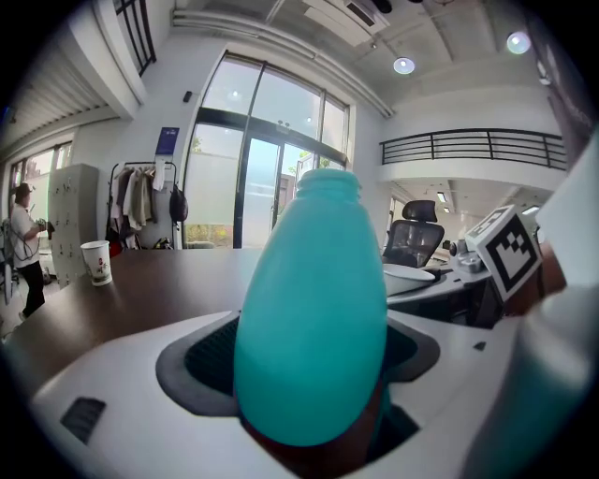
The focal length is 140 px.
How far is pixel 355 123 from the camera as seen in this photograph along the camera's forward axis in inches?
114.14

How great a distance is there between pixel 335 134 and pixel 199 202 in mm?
3419

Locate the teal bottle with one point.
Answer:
(314, 319)

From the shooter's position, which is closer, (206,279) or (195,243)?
(206,279)

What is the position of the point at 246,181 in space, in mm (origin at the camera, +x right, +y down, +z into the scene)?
(-998, -1075, 2347)

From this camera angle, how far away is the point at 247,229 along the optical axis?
255.0 cm

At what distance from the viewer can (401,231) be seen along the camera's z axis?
1129 millimetres

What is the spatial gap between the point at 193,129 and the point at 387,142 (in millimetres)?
4733

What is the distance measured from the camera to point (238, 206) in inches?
91.81

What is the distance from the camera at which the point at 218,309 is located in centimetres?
20.3

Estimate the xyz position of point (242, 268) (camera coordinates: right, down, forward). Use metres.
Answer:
(-0.169, 0.079, 0.384)

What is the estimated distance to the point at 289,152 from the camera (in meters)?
2.708

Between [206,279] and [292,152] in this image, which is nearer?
[206,279]

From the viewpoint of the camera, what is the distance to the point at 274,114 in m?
2.231

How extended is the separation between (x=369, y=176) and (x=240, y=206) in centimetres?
334.7

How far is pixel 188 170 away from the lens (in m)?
1.809

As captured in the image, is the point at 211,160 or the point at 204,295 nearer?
the point at 204,295

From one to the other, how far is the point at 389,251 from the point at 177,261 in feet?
4.846
